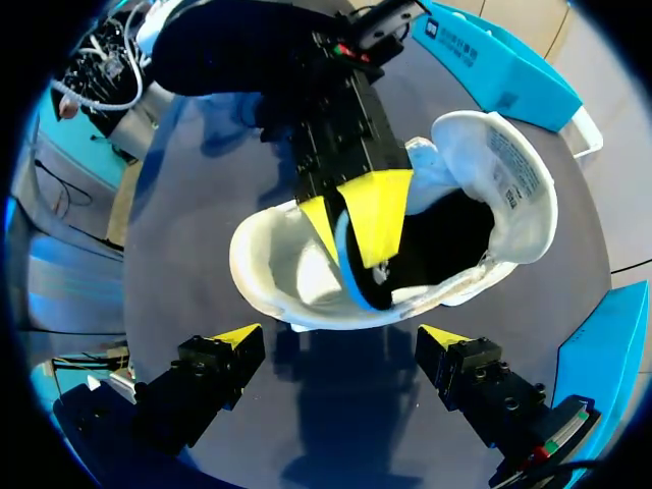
What's the length of the vector from the flexible insole @ <351, 276> to the point at <219, 273>?
The real-world distance between the flexible insole @ <351, 276> and the point at <219, 273> is approximately 17.6 centimeters.

please estimate depth for the flexible insole @ <351, 276>
The distance between the lens and the flexible insole @ <351, 276> is 9.5 centimeters.

i need the depth for the point at <371, 243>
The point at <371, 243> is at a depth of 8.4 centimeters.

The point at <194, 155> from the point at <257, 191>, distance?
The Euclidean distance from the point at <194, 155> to the point at <257, 191> measures 15.1 centimeters.

